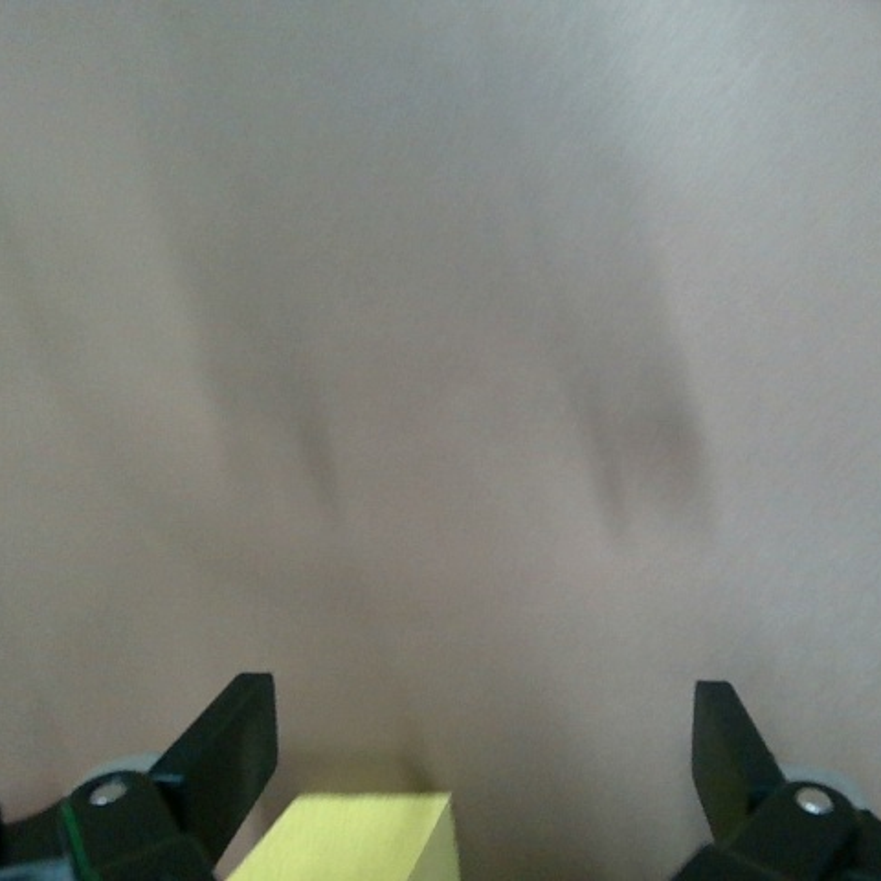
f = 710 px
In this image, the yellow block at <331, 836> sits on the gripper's left.
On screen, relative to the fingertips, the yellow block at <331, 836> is lower.
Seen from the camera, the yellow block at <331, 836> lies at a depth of 23 centimetres.
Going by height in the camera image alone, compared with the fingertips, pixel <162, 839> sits lower.
